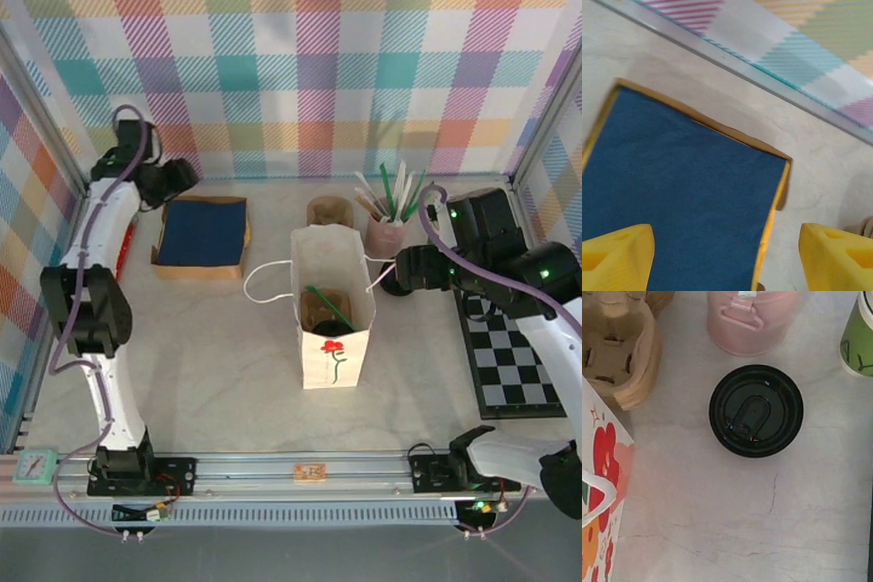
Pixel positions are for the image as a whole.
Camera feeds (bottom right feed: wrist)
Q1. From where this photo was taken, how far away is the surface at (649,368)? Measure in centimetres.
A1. 37.4 centimetres.

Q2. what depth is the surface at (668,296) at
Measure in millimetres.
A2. 426 millimetres.

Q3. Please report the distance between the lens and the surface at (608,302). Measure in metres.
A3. 0.385 metres.

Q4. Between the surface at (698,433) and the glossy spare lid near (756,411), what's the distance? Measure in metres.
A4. 0.067 metres.

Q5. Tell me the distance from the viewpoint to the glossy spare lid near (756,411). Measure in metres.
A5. 0.417 metres.

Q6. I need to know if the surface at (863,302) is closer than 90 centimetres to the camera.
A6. Yes.

